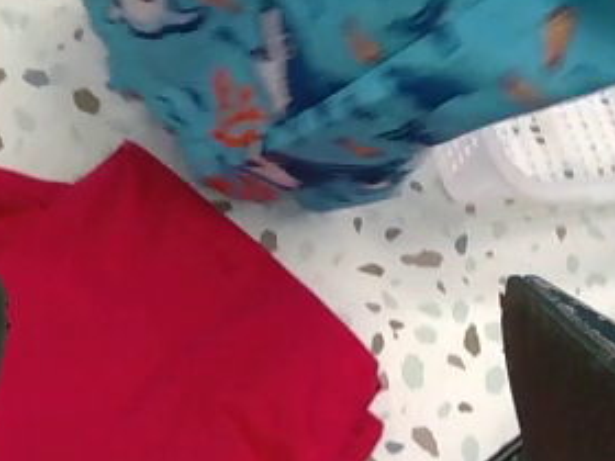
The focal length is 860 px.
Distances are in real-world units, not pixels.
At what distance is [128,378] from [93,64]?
199 mm

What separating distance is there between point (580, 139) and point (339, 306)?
0.256 metres

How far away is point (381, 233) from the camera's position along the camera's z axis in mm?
564

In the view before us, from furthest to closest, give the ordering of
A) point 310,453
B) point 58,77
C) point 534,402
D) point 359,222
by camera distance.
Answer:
point 359,222 > point 58,77 > point 310,453 > point 534,402

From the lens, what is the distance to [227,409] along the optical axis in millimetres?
464

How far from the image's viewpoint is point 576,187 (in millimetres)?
505

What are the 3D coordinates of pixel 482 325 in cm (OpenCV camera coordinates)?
(11.4, 6.2, 56.8)

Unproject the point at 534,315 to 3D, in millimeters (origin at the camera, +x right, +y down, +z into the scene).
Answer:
(34, 13, 132)

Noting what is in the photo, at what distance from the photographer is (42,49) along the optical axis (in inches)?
20.41

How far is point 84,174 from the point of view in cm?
50.1

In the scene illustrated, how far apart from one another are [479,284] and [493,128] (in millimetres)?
129

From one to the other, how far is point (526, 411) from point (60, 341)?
0.355 meters

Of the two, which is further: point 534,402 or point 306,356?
point 306,356

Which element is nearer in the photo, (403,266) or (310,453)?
(310,453)

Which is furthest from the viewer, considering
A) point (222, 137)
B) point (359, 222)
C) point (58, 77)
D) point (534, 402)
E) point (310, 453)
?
point (359, 222)

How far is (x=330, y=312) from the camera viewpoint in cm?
51.4

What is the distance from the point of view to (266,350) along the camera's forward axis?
48.3cm

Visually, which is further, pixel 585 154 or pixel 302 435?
pixel 585 154

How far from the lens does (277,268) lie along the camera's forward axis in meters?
0.513

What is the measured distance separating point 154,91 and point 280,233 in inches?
5.39

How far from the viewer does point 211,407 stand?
0.463m

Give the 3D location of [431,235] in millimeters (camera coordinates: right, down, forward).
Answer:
(83, 3, 578)

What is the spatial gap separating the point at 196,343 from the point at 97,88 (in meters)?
0.171
